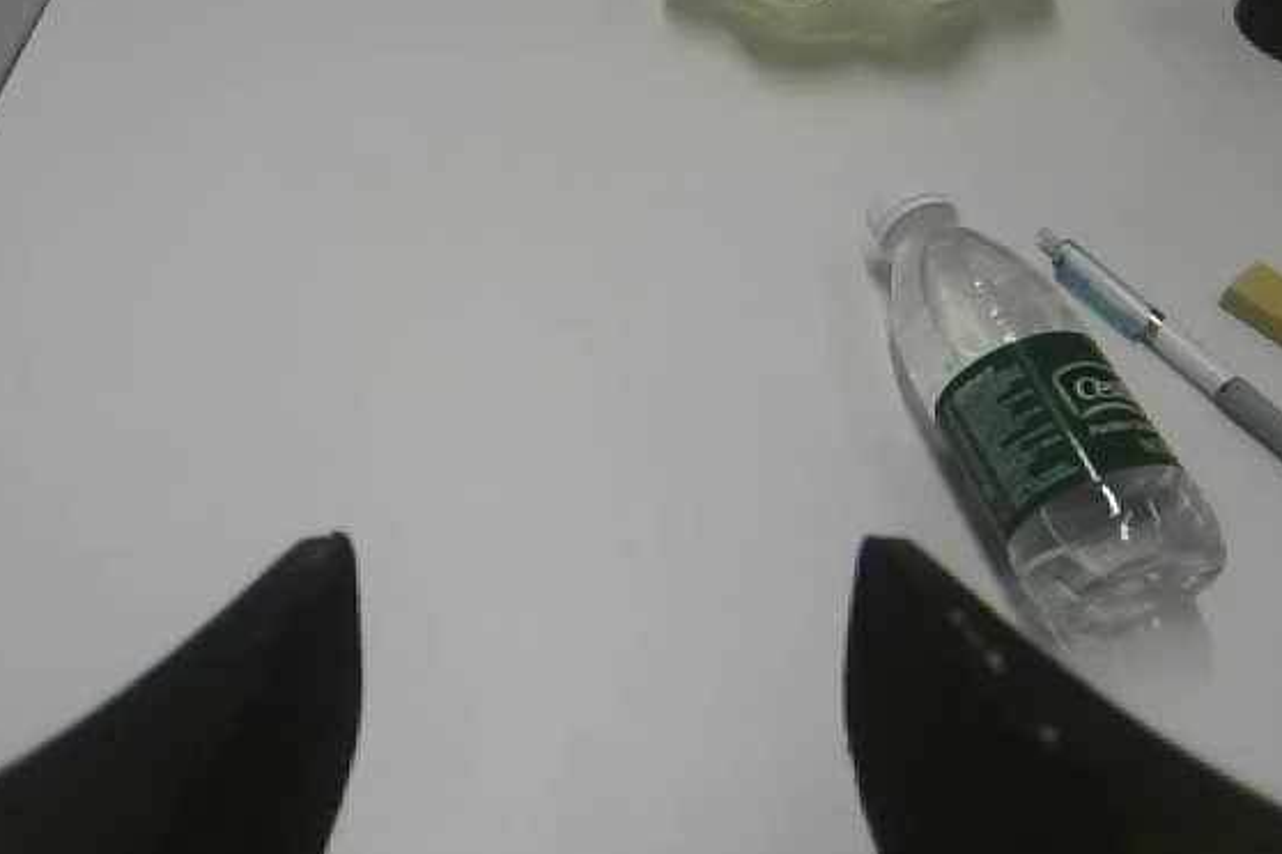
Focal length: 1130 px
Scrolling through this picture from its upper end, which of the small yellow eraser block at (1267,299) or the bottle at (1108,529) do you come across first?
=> the small yellow eraser block
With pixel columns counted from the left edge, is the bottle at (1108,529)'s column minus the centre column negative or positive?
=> positive
